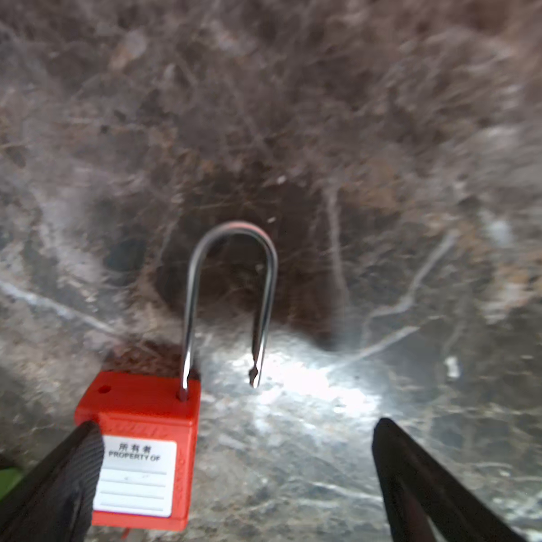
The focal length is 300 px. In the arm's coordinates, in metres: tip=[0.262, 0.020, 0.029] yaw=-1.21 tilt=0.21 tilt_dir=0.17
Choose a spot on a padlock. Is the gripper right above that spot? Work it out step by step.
Padlock: pixel (142, 409)
Spot straight below the gripper: (229, 386)
Gap right in the picture: about -0.028 m
Gap up in the picture: about 0.004 m
Picture right, in the arm's axes = (cos(yaw), sin(yaw)) = (cos(-1.21), sin(-1.21)) = (0.353, -0.936)
Picture up, in the arm's axes = (-sin(yaw), cos(yaw)) = (0.936, 0.353)
Move = gap right * picture right + gap up * picture up = -0.028 * (0.353, -0.936) + 0.004 * (0.936, 0.353) = (-0.006, 0.028) m
New position = tip + move = (0.262, 0.020) + (-0.006, 0.028) = (0.256, 0.048) m
Length of the move = sqrt((-0.006)^2 + 0.028^2) = 0.029 m
Lined up (within 0.02 m)? 0.029 >= 0.02, so no
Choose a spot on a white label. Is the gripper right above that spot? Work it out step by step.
White label: pixel (137, 475)
Spot straight below the gripper: (229, 386)
Gap right in the picture: about -0.031 m
Gap up in the picture: about -0.017 m
Picture right, in the arm's axes = (cos(yaw), sin(yaw)) = (cos(-1.21), sin(-1.21)) = (0.353, -0.936)
Picture up, in the arm's axes = (-sin(yaw), cos(yaw)) = (0.936, 0.353)
Move = gap right * picture right + gap up * picture up = -0.031 * (0.353, -0.936) + (-0.017) * (0.936, 0.353) = (-0.027, 0.023) m
New position = tip + move = (0.262, 0.020) + (-0.027, 0.023) = (0.235, 0.043) m
Length of the move = sqrt((-0.027)^2 + 0.023^2) = 0.035 m
Lined up (within 0.02 m)? 0.035 >= 0.02, so no
